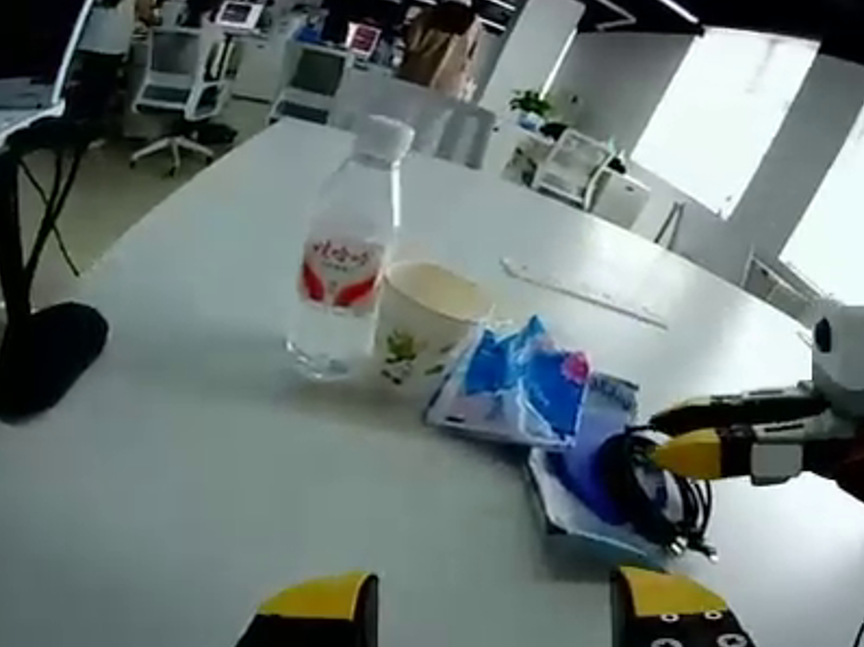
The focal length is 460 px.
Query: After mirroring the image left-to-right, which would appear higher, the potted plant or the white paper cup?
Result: the potted plant
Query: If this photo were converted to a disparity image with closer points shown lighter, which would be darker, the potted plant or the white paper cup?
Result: the potted plant
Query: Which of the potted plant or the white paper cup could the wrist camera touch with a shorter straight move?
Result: the white paper cup
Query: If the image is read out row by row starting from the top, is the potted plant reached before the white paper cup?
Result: yes
